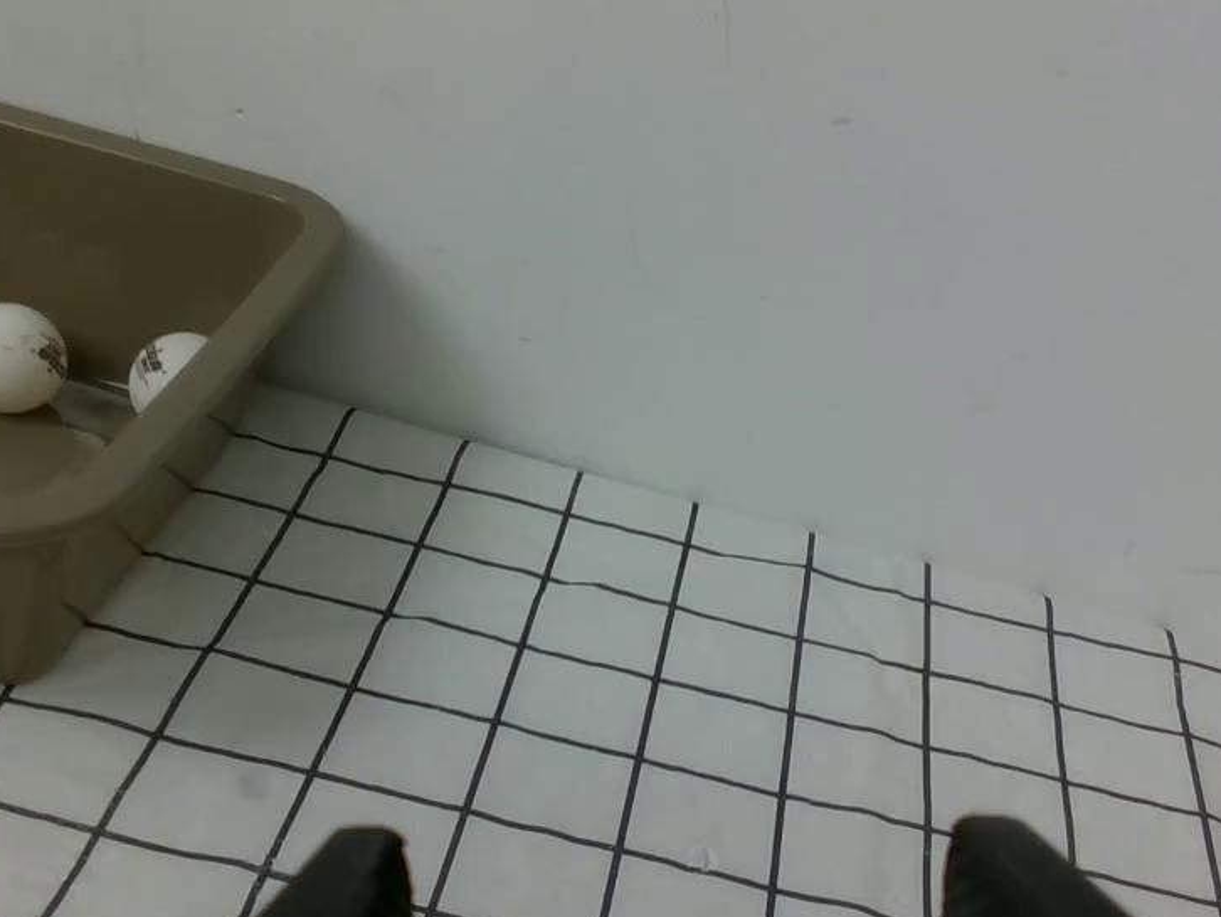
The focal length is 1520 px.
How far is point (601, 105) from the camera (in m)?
0.52
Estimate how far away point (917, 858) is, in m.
0.48
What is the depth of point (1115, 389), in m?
0.55
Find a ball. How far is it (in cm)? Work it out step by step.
Location: (4, 345)
Edge pixels: (7, 303), (7, 413)
Size in the image = 413 − 303 = 110 px
Actual size ≈ 3.9 cm
Depth = focal length × actual size / size in the image = 1520 × 3.9 / 110 = 53.9 cm
